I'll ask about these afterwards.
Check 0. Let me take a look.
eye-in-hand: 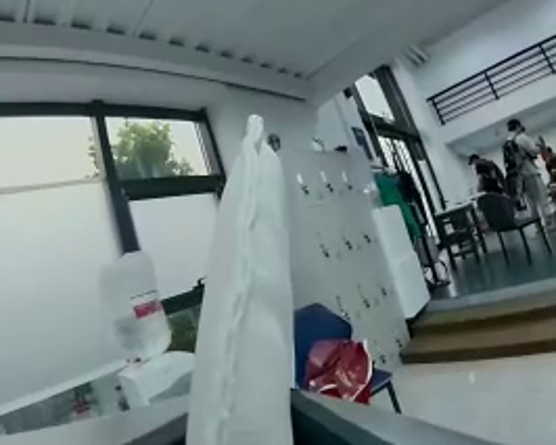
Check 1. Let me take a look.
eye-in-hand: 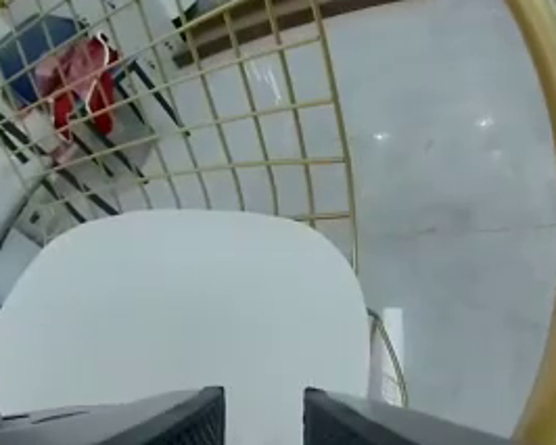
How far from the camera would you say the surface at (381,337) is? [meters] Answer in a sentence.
The z-distance from the camera to the surface at (381,337) is 0.6 meters.
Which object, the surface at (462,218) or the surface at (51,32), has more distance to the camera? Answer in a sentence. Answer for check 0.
Depth comparison of the surface at (462,218) and the surface at (51,32): the farther is the surface at (462,218).
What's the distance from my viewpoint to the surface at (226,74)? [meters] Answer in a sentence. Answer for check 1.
Seen from the camera, the surface at (226,74) lies at a depth of 1.7 meters.
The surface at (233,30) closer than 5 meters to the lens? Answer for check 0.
Yes
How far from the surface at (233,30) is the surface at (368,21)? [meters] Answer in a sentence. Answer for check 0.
Taking depth into account, the surface at (368,21) and the surface at (233,30) are 1.3 meters apart.
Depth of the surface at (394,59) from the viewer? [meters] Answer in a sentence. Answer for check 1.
Measured from the camera, the surface at (394,59) is 1.2 meters away.
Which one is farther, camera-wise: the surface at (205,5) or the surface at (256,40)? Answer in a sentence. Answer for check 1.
Of the two, the surface at (205,5) and the surface at (256,40), the farther is the surface at (205,5).
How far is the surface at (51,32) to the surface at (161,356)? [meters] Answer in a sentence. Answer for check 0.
Between the surface at (51,32) and the surface at (161,356), the distance is 2.0 meters.
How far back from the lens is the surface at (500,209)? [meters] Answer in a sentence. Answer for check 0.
The surface at (500,209) lies at roughly 2.7 meters from the camera.
